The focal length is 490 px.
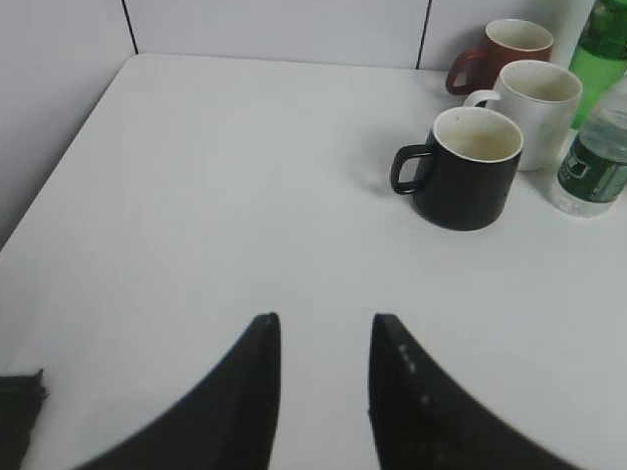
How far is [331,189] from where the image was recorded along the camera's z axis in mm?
509

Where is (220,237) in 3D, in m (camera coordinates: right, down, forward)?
(-0.087, 0.003, 0.458)

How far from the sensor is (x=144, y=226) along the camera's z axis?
0.464 meters

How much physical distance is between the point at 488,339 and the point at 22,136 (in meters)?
0.512

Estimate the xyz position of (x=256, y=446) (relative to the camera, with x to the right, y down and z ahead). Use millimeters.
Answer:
(-10, 37, 87)

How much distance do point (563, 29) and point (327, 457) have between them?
60.1 centimetres

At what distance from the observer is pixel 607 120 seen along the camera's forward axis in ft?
1.397

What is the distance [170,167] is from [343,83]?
10.36 inches

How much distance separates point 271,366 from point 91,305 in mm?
349

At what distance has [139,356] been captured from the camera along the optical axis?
1.228ft

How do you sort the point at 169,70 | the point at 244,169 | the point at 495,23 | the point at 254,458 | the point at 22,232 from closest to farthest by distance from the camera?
the point at 254,458
the point at 22,232
the point at 244,169
the point at 495,23
the point at 169,70

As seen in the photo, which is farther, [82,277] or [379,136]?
[379,136]

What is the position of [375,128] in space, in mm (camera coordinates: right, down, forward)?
(75, -128, 584)

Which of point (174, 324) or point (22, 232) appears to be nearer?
point (174, 324)

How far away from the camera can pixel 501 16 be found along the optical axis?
62.4 cm

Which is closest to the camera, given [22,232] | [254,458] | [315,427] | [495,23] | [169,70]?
[254,458]

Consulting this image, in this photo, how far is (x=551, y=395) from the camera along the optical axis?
14.41 inches

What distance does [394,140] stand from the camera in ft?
1.867

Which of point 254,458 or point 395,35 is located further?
point 395,35

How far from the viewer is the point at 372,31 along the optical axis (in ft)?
2.116

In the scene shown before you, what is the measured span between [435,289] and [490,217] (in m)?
0.094

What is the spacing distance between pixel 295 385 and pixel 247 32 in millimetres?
488

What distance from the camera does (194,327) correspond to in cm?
39.3
